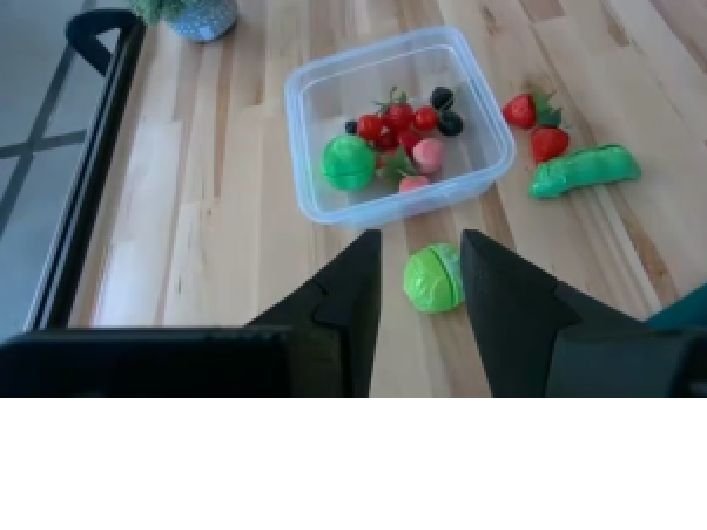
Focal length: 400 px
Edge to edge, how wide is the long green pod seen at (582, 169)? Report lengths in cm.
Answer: 3.2 cm
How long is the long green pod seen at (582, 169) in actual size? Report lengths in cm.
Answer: 8.7 cm
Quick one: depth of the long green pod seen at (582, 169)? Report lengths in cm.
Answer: 32.4 cm
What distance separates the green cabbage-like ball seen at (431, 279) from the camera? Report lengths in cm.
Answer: 28.9 cm
